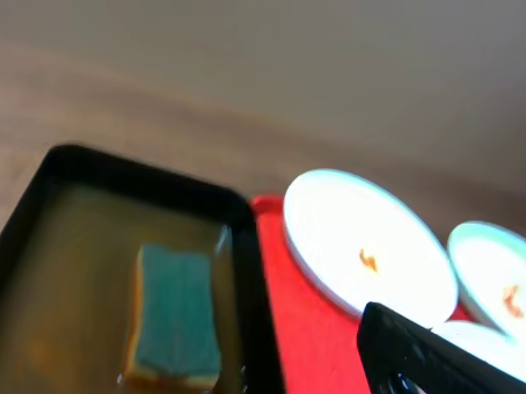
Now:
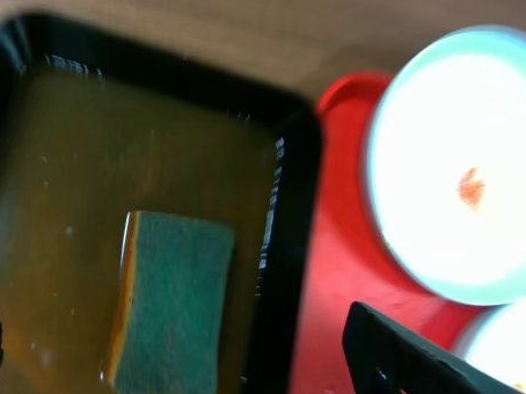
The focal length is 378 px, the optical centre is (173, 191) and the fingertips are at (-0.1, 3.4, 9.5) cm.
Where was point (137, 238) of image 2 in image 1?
[142, 258]
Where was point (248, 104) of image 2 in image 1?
[202, 205]
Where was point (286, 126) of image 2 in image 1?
[229, 216]
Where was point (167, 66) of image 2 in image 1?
[149, 179]
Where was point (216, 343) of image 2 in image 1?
[212, 329]
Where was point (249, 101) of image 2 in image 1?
[202, 202]
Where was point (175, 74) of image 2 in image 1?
[155, 185]
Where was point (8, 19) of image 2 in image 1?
[57, 145]
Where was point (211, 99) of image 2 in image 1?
[178, 202]
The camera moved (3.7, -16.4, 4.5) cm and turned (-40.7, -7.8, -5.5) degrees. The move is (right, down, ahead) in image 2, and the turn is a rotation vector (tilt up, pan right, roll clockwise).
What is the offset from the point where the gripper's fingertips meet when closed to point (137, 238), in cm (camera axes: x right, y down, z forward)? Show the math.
Match in image 1: (142, 258)
Lens distortion: small
Without the rotation = (142, 258) rotated by (40.7, 7.8, 5.5) degrees = (203, -34)
Disparity in y = -34 - 238 = -272 px
Pixels from centre = -34 - 191 = -225 px
Depth = (focal length · move down - pixels from centre · move ahead) / disparity = (378 · (-16.4) - (-225) · 4.5) / (-272) = (-6199.2 - (-1012.5)) / (-272) = -5186.7 / (-272) = 19.1 cm
Right of the camera = (x - centre x) · depth / focal length = (137 - 173) · 19.1 / 378 = -1.8 cm
Down from the camera = (y - centre y) · depth / focal length = (238 - 191) · 19.1 / 378 = 2.4 cm
From the fingertips = (right, down, depth) - fingertips = (-1.8, 2.4, 19.1) - (-0.1, 3.4, 9.5) = (-1.7, -1.0, 9.6) cm
If I closed now, would that point be between the fingertips? no
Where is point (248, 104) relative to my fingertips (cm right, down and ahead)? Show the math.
Match in image 1: (202, 205)
Lens distortion: small
Without the rotation = (202, 205) rotated by (40.7, 7.8, 5.5) degrees = (287, -107)
Disparity in y = -107 - 104 = -211 px
Pixels from centre = -107 - 191 = -298 px
Depth = (focal length · move down - pixels from centre · move ahead) / disparity = (378 · (-16.4) - (-298) · 4.5) / (-211) = (-6199.2 - (-1341)) / (-211) = -4858.2 / (-211) = 23.0 cm
Right of the camera = (x - centre x) · depth / focal length = (248 - 173) · 23.0 / 378 = 4.6 cm
Down from the camera = (y - centre y) · depth / focal length = (104 - 191) · 23.0 / 378 = -5.3 cm
From the fingertips = (right, down, depth) - fingertips = (4.6, -5.3, 23.0) - (-0.1, 3.4, 9.5) = (4.7, -8.7, 13.5) cm
If I closed now, would that point be between the fingertips? no
